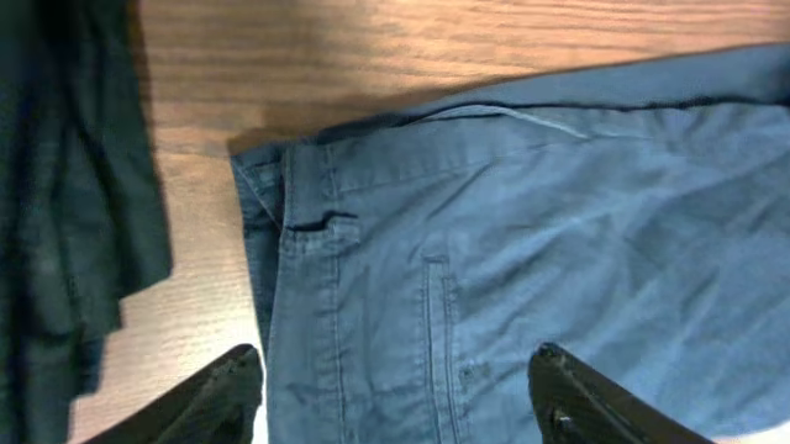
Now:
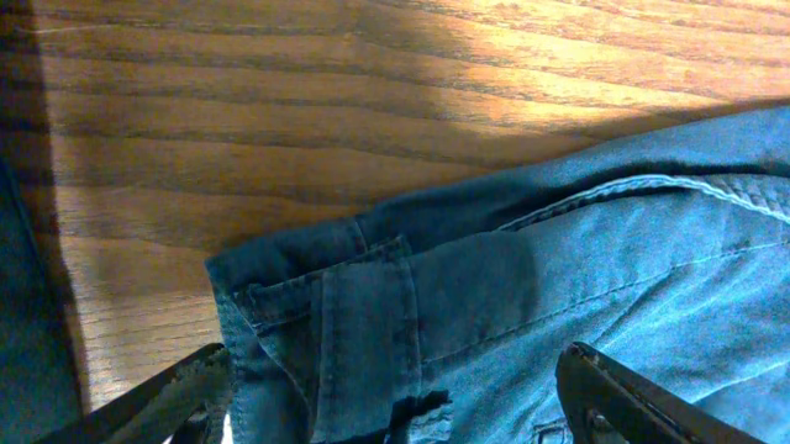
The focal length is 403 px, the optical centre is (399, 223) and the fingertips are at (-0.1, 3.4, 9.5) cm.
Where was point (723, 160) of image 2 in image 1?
[531, 101]
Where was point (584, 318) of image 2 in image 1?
[437, 182]
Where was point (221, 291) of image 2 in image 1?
[237, 168]
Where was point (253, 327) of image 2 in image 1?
[255, 190]
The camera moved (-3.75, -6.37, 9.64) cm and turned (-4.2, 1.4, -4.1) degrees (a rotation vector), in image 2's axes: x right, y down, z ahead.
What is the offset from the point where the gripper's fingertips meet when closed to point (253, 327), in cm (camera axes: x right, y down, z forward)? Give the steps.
Same point in image 1: (255, 190)
Lens distortion: small
With the camera's turn undone = (255, 190) rotated by (4.2, -1.4, 4.1) degrees = (246, 149)
Disparity in y = 149 − 327 = -178 px
Pixels from centre = 149 − 223 = -74 px
Depth = (focal length × move down − pixels from centre × move ahead) / disparity = (403 × (-6.37) − (-74) × 9.64) / (-178) = (-2567.11 − (-713.36)) / (-178) = -1853.75 / (-178) = 10.4 cm
Right of the camera = (x − centre x) × depth / focal length = (253 − 399) × 10.4 / 403 = -3.8 cm
Down from the camera = (y − centre y) × depth / focal length = (327 − 223) × 10.4 / 403 = 2.7 cm
From the fingertips = (right, down, depth) − fingertips = (-3.8, 2.7, 10.4) − (-0.1, 3.4, 9.5) = (-3.7, -0.7, 0.9) cm
Would the fingertips close on that exact spot? maybe
